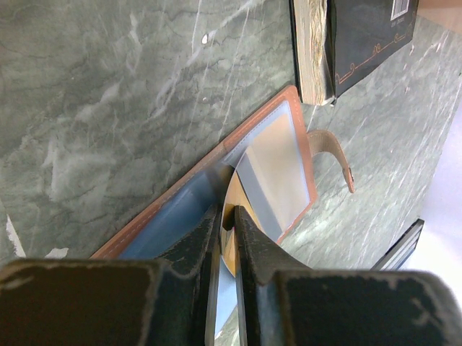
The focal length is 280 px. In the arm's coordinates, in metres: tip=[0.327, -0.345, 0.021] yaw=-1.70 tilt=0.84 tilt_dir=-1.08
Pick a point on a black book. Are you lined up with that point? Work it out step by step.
Black book: pixel (343, 37)
Going straight down, the gripper lands at: (220, 203)
Gap right in the picture ≈ 0.073 m
Gap up in the picture ≈ 0.083 m
Picture right, in the arm's axes = (cos(yaw), sin(yaw)) = (cos(-1.70), sin(-1.70)) = (-0.129, -0.992)
Picture up, in the arm's axes = (-sin(yaw), cos(yaw)) = (0.992, -0.129)
Move = gap right × picture right + gap up × picture up = 0.073 × (-0.129, -0.992) + 0.083 × (0.992, -0.129) = (0.073, -0.083) m
New position = tip + move = (0.327, -0.345) + (0.073, -0.083) = (0.400, -0.428) m
Length of the move = √(0.073² + (-0.083)²) = 0.111 m
Lined up (within 0.02 m)? 0.111 ≥ 0.02, so no
